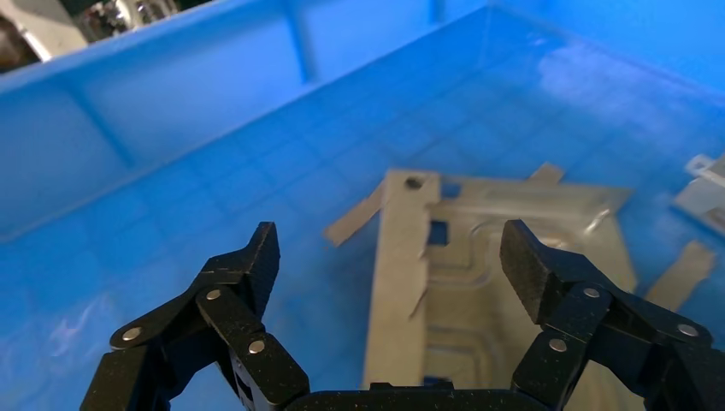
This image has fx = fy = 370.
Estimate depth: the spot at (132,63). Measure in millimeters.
290 millimeters.
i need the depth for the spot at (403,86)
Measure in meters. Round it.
0.40 meters.
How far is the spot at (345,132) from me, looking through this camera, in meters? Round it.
0.36 meters.
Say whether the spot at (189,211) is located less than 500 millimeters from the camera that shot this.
Yes.
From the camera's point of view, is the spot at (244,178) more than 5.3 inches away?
Yes.
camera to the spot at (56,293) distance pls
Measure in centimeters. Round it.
27 centimeters.
